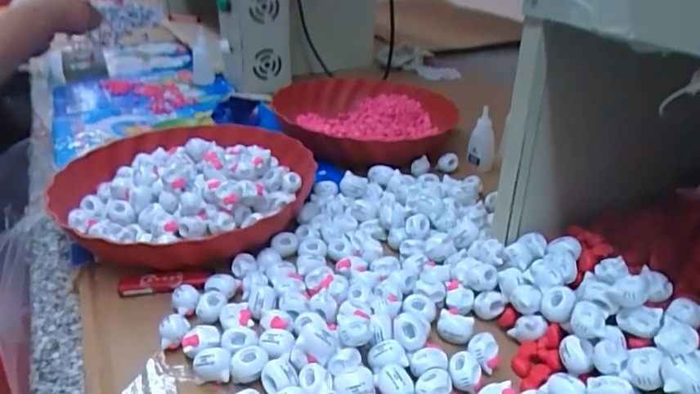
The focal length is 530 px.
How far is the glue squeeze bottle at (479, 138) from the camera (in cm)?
63.5
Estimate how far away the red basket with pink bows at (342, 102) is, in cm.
70.9
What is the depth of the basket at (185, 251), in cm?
51.6
